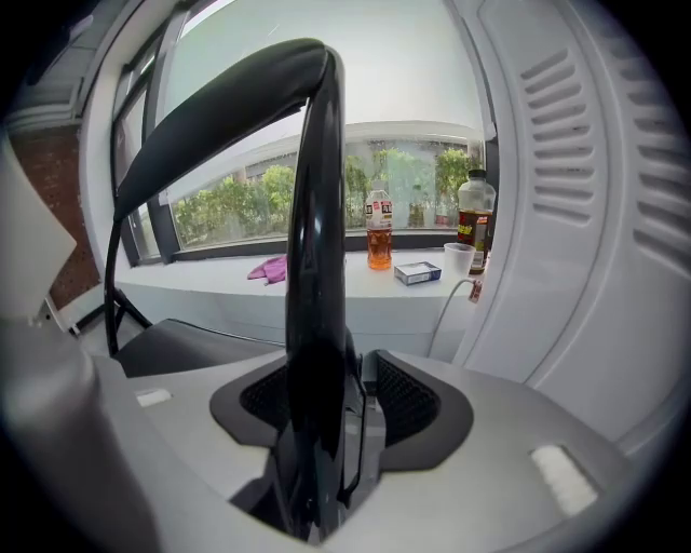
<question>The white bench at 381,308 and the pink cloth at 270,268: which of them is farther from the lens?</question>
<answer>the pink cloth</answer>
<question>Which one is less deep in the scene, the black frame tube at 316,270 or the small box at 418,272?</question>
<answer>the black frame tube</answer>
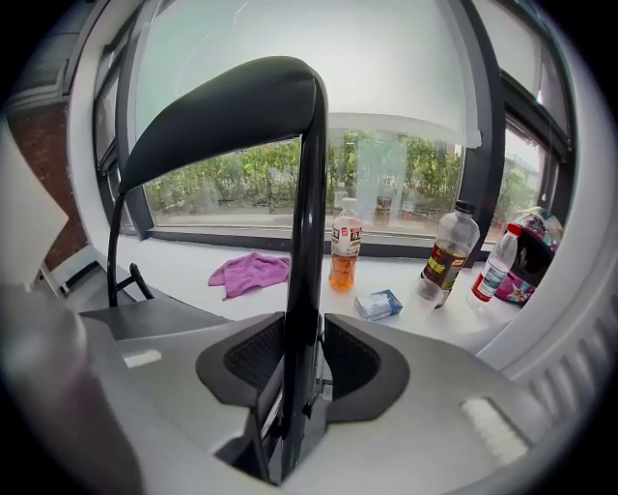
<question>The frame tube at 307,243 and the small box at 379,305: which of them is farther from the lens?</question>
<answer>the small box</answer>
<question>Which one is less deep in the scene, the spot at 413,191 or the spot at 198,221?</question>
<answer>the spot at 413,191</answer>
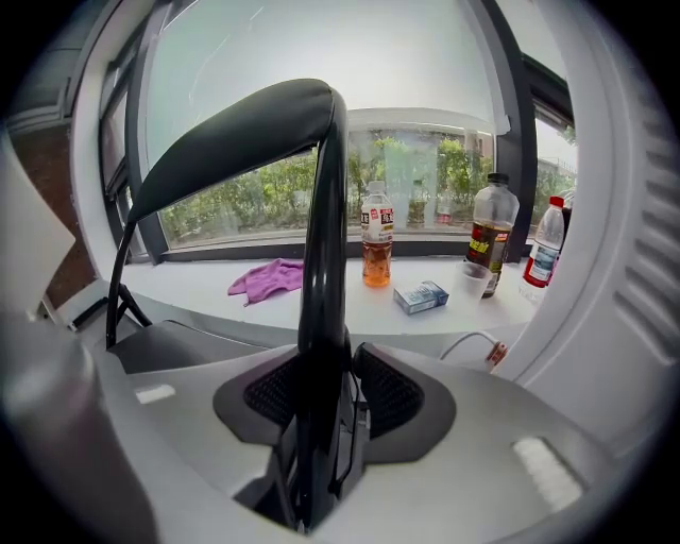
<question>The ledge at 447,318 and the spot at 326,251: which of them is farther from the lens?</question>
<answer>the ledge at 447,318</answer>
<question>Which one is less deep in the scene, the spot at 221,199 or the spot at 401,198?</question>
<answer>the spot at 401,198</answer>
